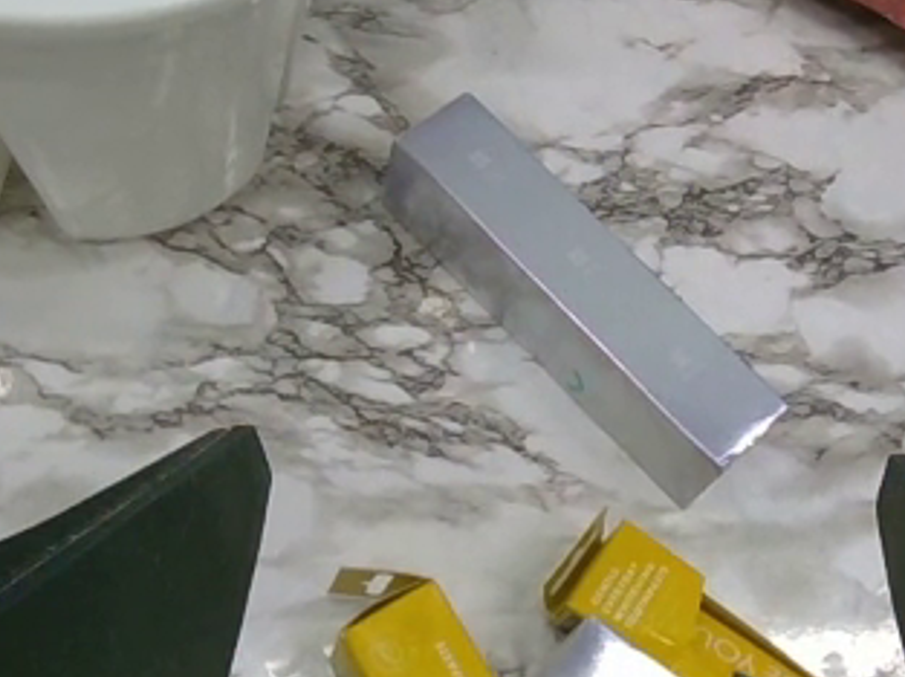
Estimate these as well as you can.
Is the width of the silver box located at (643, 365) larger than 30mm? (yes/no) Yes.
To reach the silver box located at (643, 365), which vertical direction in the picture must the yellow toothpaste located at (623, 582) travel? up
